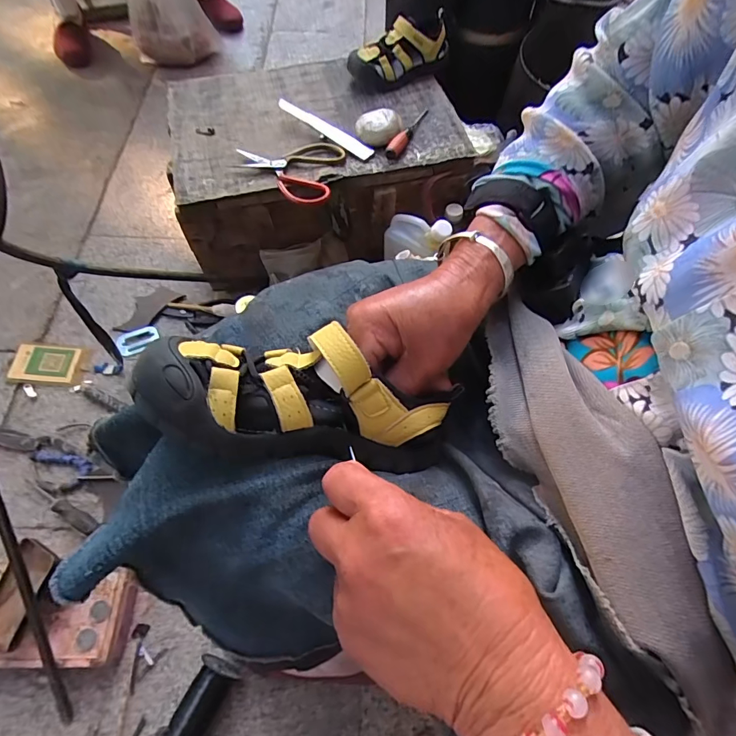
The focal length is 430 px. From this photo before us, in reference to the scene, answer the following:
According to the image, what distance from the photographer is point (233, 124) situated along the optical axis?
0.685m

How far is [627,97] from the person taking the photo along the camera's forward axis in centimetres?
26.7

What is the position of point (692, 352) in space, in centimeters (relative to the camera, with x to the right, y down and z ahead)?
(14.8, -0.7, 19.5)

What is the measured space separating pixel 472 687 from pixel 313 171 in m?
0.656

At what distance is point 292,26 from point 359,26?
171 millimetres

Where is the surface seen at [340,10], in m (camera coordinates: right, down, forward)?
(-0.065, -0.841, 1.006)

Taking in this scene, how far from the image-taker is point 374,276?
344 millimetres

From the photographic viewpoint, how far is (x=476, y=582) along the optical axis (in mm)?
171

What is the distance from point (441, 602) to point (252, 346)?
0.218 metres

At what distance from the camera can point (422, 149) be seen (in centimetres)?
67.7

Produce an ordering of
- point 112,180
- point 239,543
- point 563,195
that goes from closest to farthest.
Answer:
point 239,543 → point 563,195 → point 112,180

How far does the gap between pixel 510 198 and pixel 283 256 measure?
19.65 inches

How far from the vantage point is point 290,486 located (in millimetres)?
248

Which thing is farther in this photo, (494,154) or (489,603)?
(494,154)

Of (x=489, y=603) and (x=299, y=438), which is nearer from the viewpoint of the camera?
(x=489, y=603)

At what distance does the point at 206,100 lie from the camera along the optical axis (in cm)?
70.6

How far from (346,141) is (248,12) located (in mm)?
633

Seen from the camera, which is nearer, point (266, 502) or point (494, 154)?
point (266, 502)

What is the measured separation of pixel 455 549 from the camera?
17.9cm

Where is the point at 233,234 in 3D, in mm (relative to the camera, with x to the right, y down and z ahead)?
(-218, -216, 692)

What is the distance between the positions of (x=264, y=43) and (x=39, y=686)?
1.262 metres

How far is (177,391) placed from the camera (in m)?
0.222

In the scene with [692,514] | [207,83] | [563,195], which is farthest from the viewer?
[207,83]
